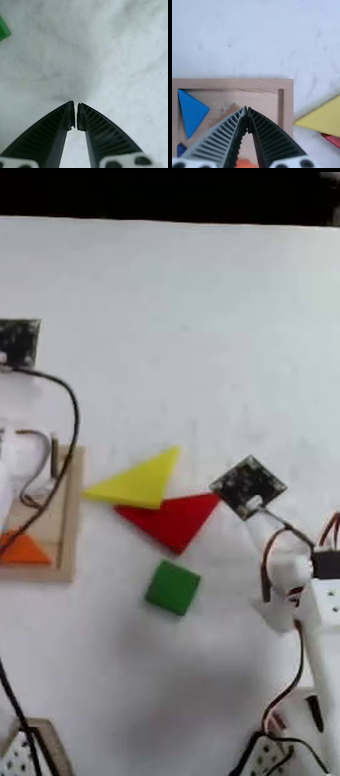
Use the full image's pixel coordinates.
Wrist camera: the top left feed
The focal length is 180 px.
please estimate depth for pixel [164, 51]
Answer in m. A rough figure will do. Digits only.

0.12

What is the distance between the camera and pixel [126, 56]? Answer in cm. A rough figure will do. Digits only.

12

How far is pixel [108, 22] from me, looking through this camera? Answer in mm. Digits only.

113

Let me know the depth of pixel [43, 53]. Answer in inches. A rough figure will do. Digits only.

5

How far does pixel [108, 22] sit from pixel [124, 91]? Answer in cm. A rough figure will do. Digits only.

5

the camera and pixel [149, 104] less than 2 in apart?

No

